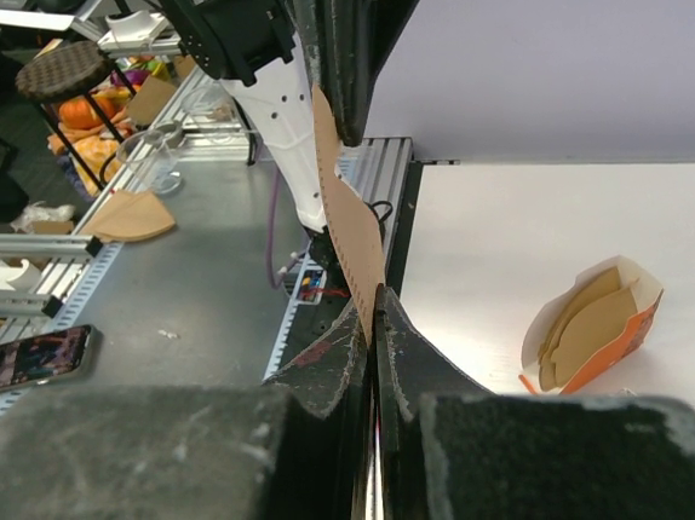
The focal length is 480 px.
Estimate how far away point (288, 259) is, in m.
0.734
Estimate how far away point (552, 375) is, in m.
0.533
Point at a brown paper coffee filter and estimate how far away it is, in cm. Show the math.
Position in the image: (598, 323)
Edge pixels: (554, 364), (631, 294)
Size in the image = √((631 − 554)² + (364 − 294)²) = 104 px
Real size ≈ 11.2 cm
Distance = focal length × real size ÷ size in the image = 480 × 11.2 ÷ 104 = 51.7 cm
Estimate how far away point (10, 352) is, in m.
0.682
